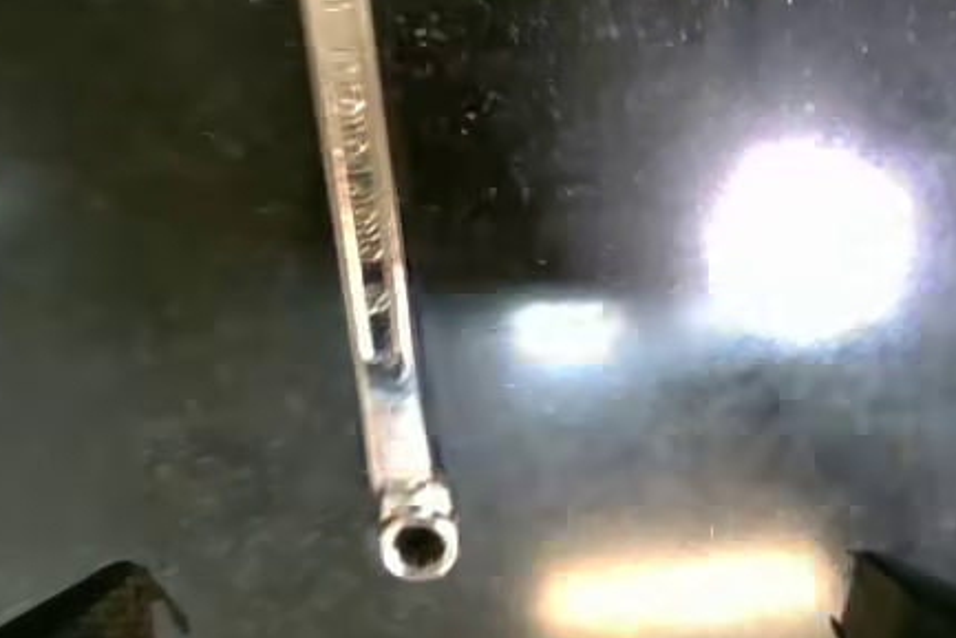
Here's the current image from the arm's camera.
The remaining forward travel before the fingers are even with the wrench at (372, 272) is 7.5 centimeters.
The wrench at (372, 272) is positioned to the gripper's left.
